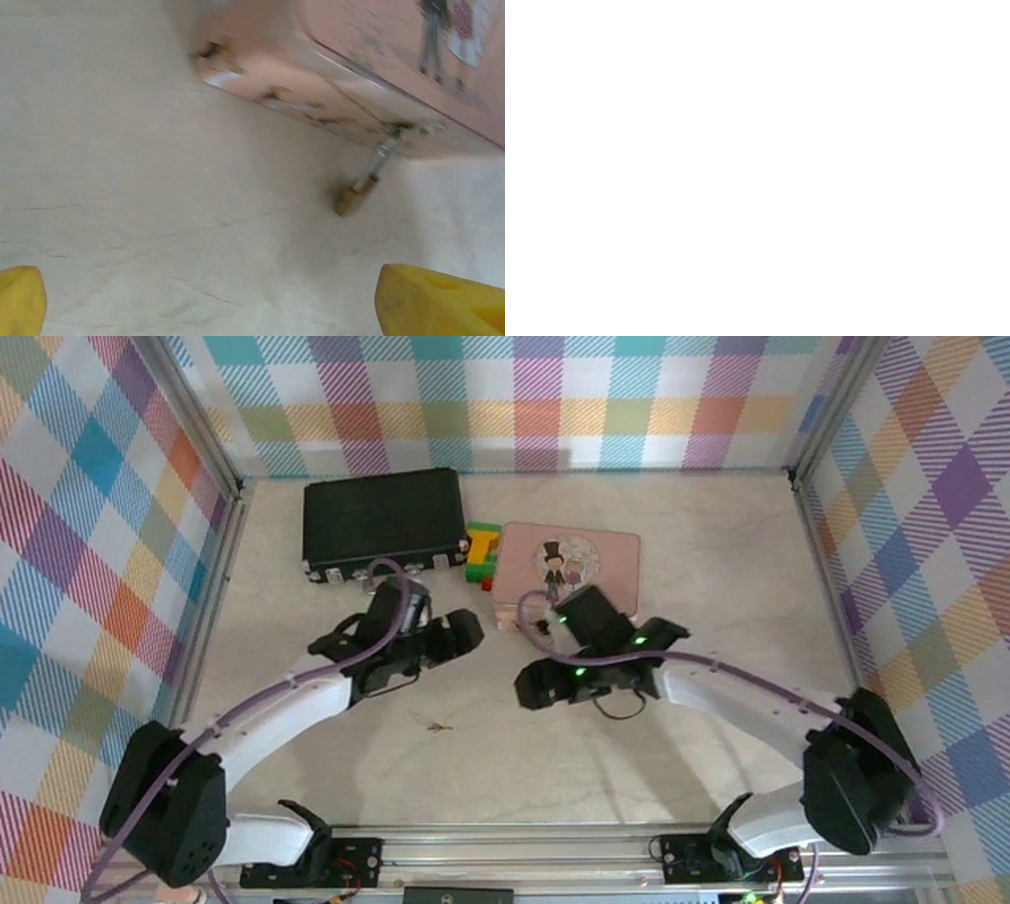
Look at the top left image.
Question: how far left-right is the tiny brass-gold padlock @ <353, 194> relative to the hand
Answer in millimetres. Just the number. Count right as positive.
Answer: +99

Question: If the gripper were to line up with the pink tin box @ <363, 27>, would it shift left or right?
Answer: right

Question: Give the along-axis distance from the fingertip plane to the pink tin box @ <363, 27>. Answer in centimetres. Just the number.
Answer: 11.5

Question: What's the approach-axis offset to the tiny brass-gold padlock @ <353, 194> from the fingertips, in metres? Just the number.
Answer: 0.153

